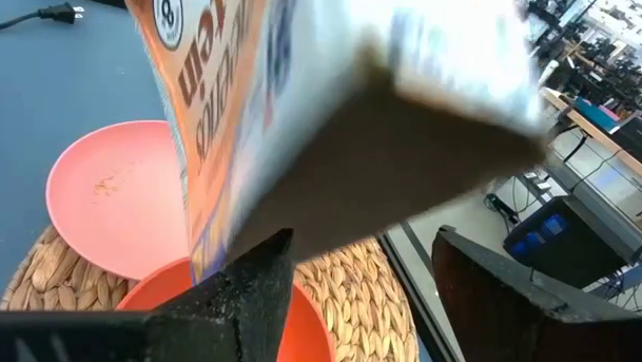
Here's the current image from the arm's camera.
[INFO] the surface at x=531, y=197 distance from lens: 2.4 m
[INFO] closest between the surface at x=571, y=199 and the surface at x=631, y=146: the surface at x=631, y=146
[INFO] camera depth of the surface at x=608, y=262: 1.7 m
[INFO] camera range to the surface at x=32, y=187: 0.3 m
